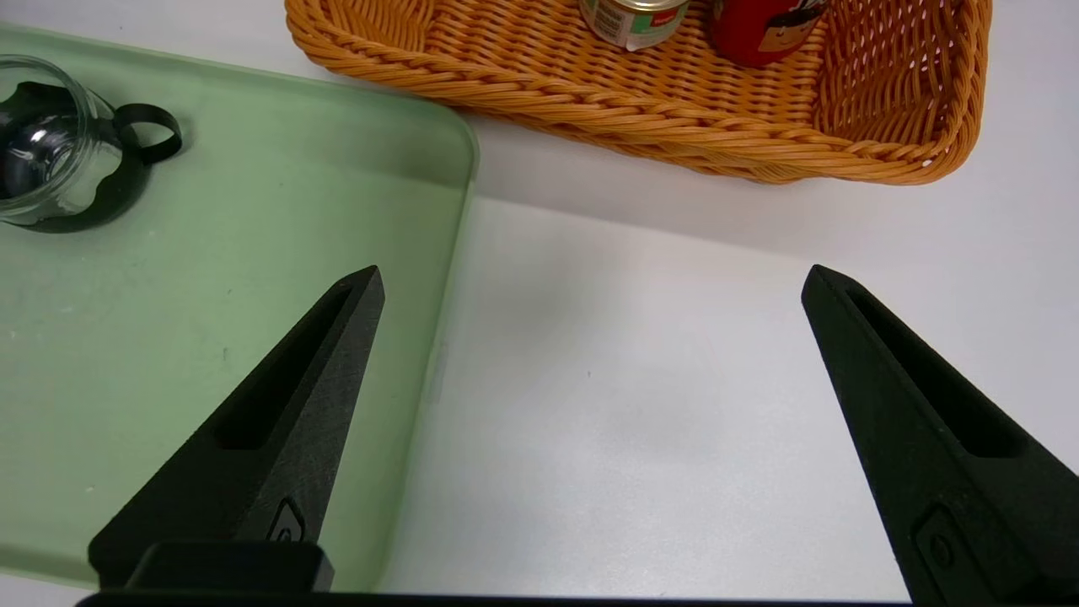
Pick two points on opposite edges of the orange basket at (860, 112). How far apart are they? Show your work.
Actual size ≈ 23.6 cm
Edges: (412, 92), (983, 92)
Size in pixels = 983 - 412 = 571 px
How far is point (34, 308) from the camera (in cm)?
28.1
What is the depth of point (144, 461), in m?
0.267
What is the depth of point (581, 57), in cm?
31.0
